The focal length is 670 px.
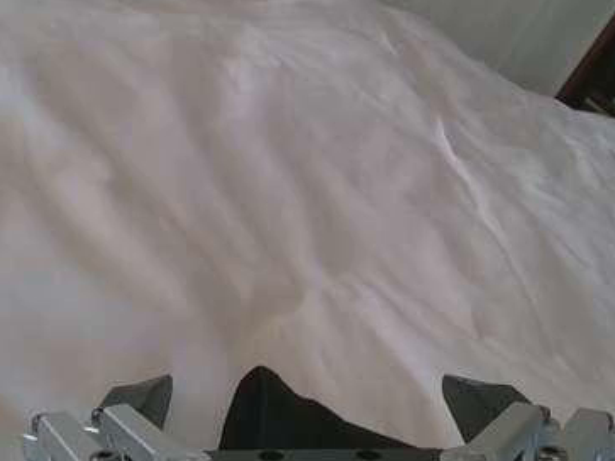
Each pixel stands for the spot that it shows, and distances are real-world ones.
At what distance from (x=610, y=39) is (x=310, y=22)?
2985 mm

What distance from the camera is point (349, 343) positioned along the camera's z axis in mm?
310

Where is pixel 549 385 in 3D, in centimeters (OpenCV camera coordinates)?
(12.7, 8.2, 35.7)

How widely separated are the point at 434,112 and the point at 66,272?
528 millimetres

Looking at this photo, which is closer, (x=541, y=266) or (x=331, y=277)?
(x=331, y=277)

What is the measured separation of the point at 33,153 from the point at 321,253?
159mm

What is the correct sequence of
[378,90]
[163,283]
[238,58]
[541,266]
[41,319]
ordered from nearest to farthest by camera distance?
[41,319]
[163,283]
[541,266]
[238,58]
[378,90]

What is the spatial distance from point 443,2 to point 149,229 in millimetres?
3315

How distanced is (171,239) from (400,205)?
215 millimetres

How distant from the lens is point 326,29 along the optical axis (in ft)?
2.592

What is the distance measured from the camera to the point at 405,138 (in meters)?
0.593

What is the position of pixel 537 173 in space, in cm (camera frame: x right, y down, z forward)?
(24.7, -6.1, 73.3)

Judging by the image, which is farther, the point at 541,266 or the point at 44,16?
the point at 541,266

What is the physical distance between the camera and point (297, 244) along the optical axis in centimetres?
36.5

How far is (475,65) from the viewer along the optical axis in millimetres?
1339

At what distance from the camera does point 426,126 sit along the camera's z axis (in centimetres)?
65.8

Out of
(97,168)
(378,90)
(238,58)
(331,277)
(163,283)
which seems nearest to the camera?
(163,283)

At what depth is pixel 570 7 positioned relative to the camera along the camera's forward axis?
3375mm

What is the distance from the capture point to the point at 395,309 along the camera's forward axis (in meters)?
0.355

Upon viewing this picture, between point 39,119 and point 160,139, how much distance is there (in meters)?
0.071

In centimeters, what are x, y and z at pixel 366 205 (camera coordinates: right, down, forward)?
(3.9, -1.6, 44.5)

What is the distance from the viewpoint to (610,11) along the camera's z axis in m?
3.398

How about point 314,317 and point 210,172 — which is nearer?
point 314,317
